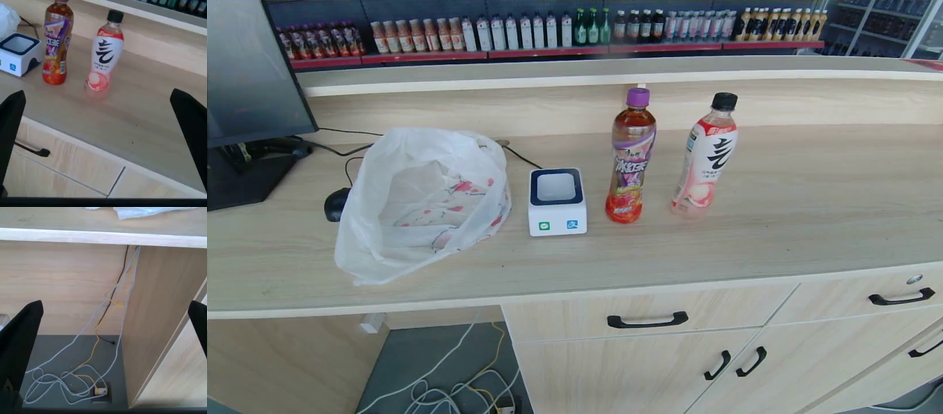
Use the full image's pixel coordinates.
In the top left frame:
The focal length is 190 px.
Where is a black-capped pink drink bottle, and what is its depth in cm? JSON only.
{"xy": [102, 54], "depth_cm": 39.0}
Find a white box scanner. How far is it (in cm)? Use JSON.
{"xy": [16, 54], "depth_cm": 48.0}
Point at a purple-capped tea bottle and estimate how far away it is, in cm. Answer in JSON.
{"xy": [56, 46], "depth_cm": 43.1}
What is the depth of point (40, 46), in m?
0.542
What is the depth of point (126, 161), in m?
0.375
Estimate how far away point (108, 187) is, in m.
0.458
